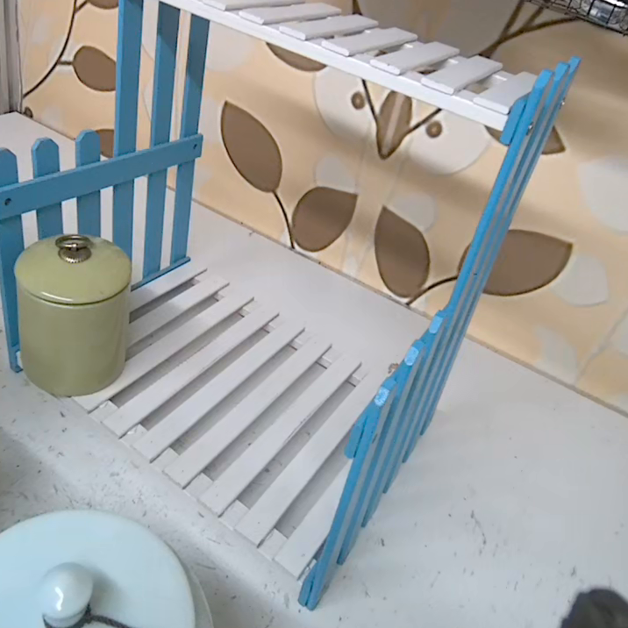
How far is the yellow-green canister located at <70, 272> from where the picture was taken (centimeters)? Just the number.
40.6
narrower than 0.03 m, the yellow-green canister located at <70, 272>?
nope
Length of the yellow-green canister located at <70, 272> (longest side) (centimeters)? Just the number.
11.0
